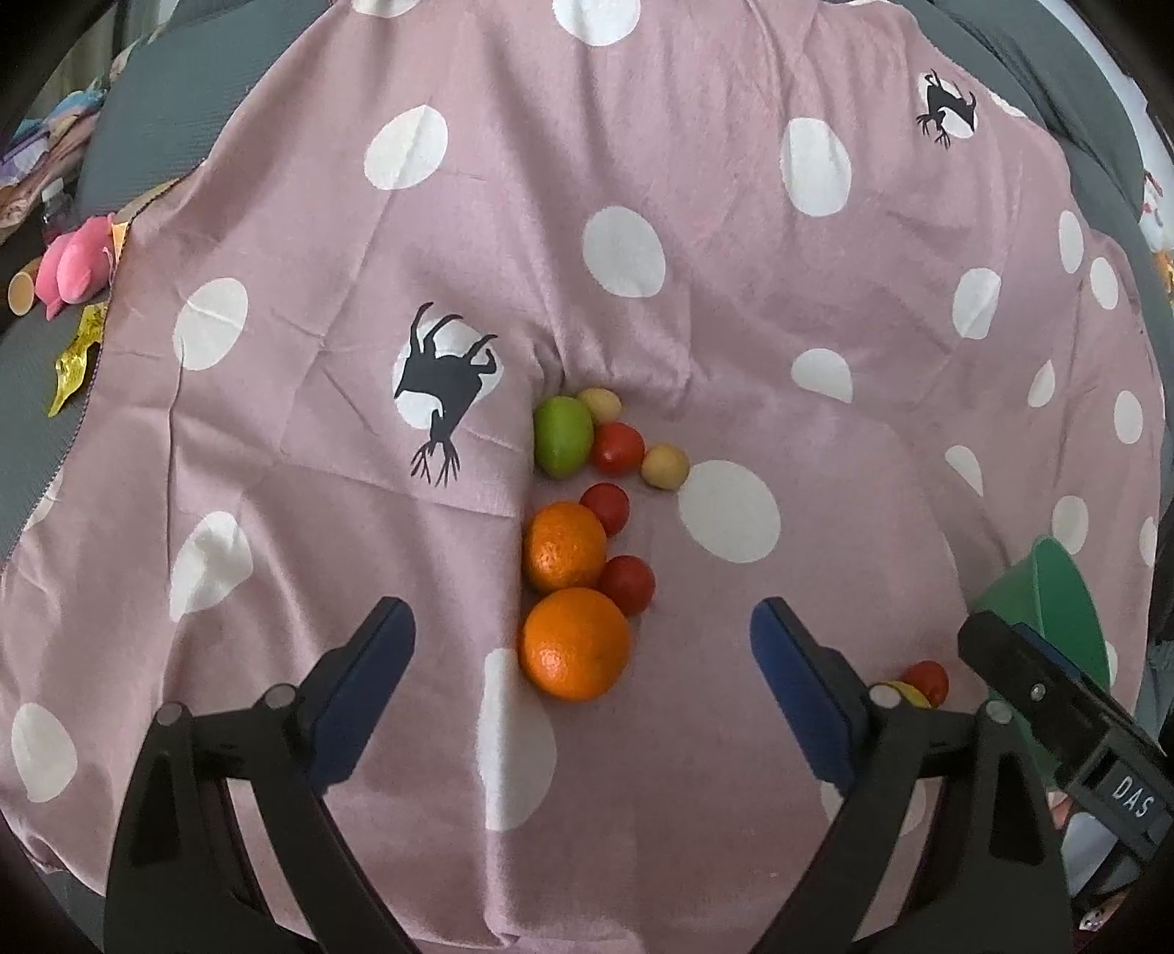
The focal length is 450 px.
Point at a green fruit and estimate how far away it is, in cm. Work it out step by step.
Position in the image: (561, 438)
Edge pixels: (564, 395), (564, 478)
Size in the image = 478 - 395 = 83 px
True size ≈ 4.5 cm
Depth = focal length · true size / size in the image = 450 · 4.5 / 83 = 24.4 cm
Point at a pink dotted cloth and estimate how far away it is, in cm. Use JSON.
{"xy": [662, 185], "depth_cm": 26.6}
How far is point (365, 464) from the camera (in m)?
0.22
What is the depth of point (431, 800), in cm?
13.7
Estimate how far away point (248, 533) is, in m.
0.18
